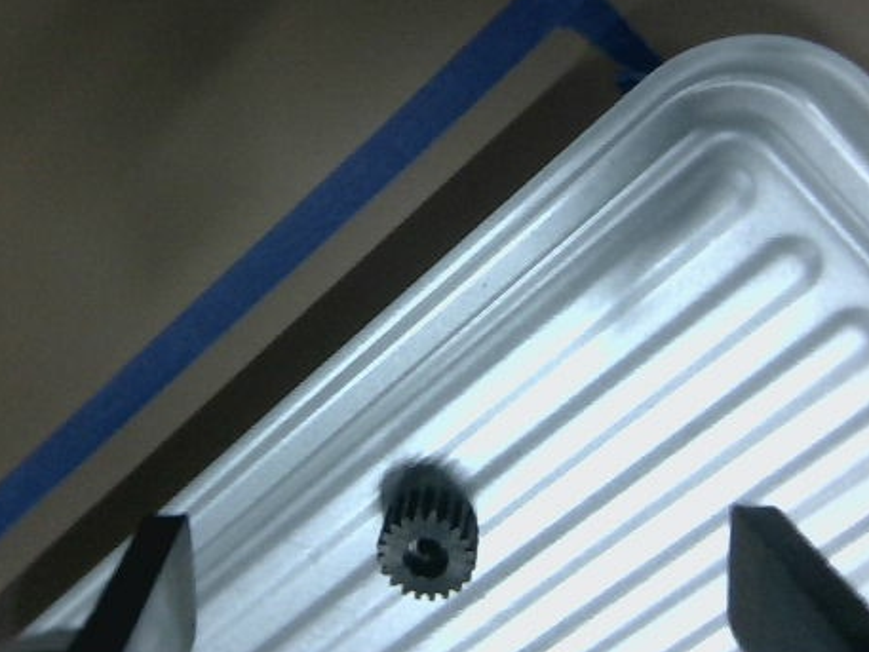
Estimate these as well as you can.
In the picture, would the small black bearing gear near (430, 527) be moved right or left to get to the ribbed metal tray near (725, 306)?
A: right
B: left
A
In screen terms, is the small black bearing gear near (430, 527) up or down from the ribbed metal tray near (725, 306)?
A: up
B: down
B
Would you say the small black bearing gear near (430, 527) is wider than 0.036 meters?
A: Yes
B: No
B
